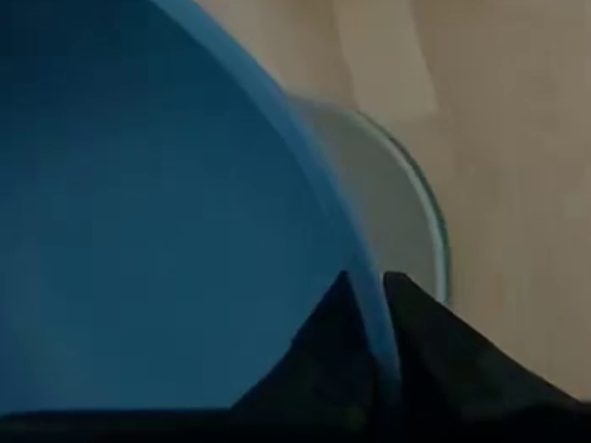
(1) Which is nearer to the camera, would you say: the blue bowl at (22, 184) or the spot at (477, 166)?
Solution: It looks like the blue bowl at (22, 184) is nearer.
(2) nearer the camera? the spot at (293, 48) or the spot at (535, 84)
Solution: It's the spot at (535, 84).
(3) Is the spot at (424, 104) less than 70 cm from the camera? Return a boolean.
Solution: True
(4) Which is the far one, the spot at (535, 224) or the spot at (307, 86)?
Solution: The spot at (307, 86) is the more distant one.
(5) Guess how far the spot at (550, 33) is from the lens. In centimetres, please.
Solution: I'd say 29.6 cm.
(6) How distant is the spot at (477, 166) from the blue bowl at (22, 184), in centimetres?
Solution: Straight line: 21.9 cm.
